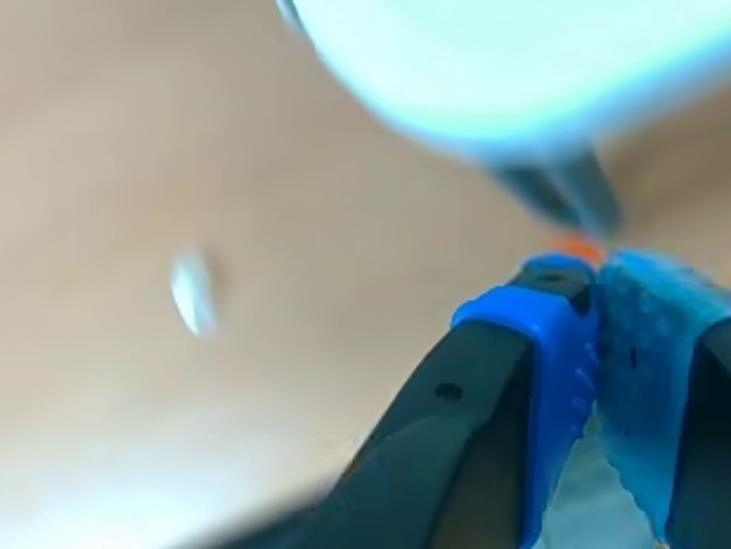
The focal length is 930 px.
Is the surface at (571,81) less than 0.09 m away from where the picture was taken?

no

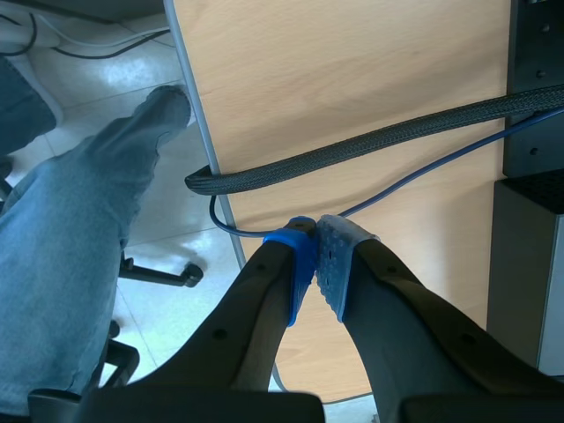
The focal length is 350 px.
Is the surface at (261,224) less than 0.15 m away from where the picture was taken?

no

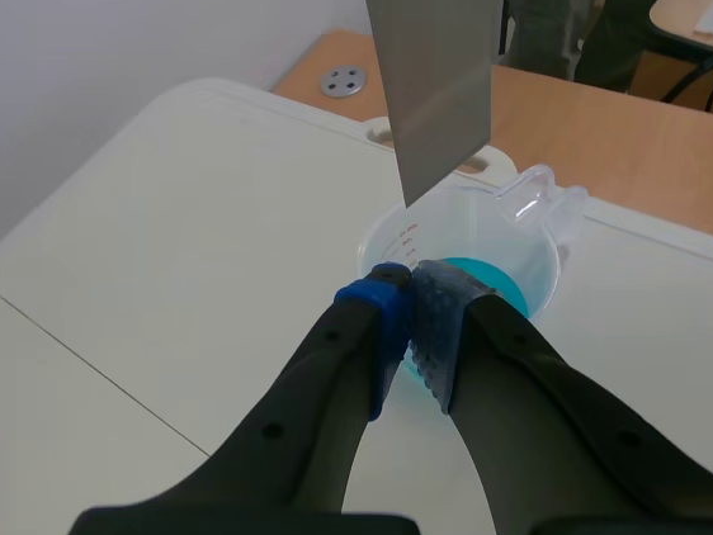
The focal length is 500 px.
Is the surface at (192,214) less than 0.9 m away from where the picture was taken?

yes

